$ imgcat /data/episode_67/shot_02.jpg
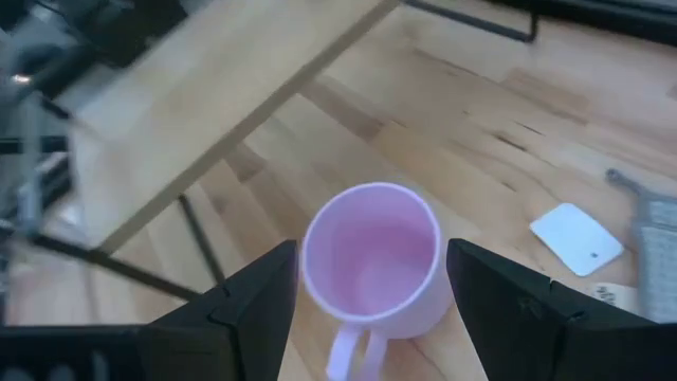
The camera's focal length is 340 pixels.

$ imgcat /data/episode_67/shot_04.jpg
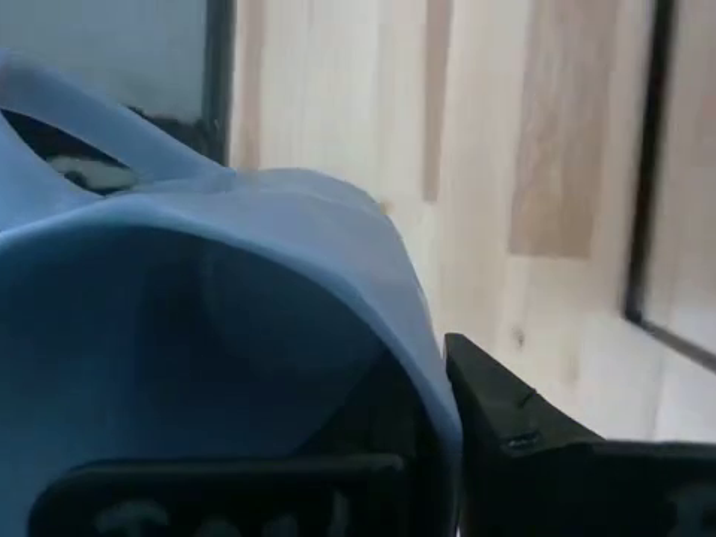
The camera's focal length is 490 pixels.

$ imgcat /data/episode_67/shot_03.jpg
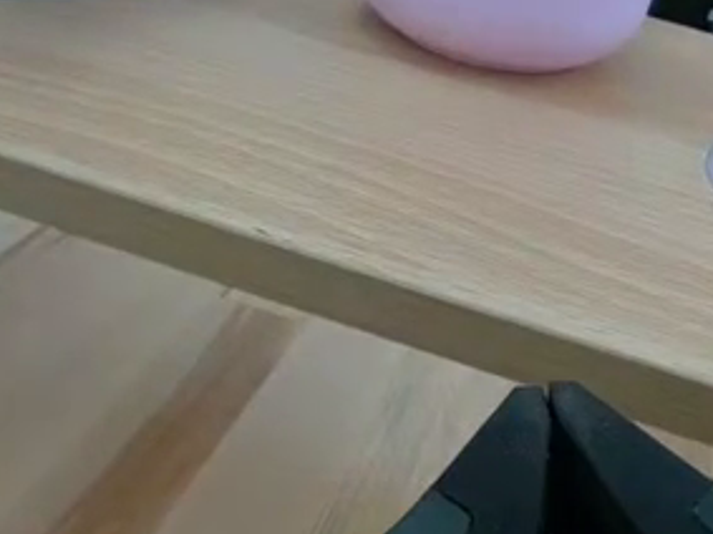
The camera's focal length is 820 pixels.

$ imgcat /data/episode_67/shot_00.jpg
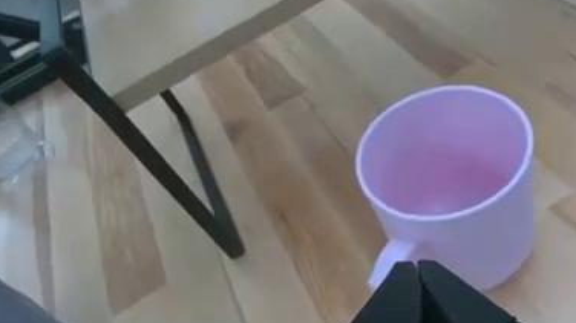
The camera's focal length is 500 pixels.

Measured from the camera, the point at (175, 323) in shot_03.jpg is 34.1 cm away.
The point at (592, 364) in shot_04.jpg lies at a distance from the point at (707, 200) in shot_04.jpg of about 10.6 cm.
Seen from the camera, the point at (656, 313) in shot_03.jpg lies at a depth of 13.1 cm.
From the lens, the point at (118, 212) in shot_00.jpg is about 45.1 cm away.
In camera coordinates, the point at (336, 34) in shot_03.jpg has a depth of 21.5 cm.
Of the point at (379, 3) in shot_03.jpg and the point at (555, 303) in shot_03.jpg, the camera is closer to the point at (555, 303) in shot_03.jpg.
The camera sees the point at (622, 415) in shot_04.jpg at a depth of 26.7 cm.
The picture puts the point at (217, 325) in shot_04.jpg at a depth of 14.5 cm.
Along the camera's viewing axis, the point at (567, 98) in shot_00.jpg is 33.4 cm out.
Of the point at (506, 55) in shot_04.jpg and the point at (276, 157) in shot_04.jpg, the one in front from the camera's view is the point at (506, 55) in shot_04.jpg.
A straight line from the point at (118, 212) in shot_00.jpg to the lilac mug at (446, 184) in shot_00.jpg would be 28.9 cm long.
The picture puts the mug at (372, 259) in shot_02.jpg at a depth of 27.7 cm.
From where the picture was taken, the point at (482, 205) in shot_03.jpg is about 15.3 cm away.
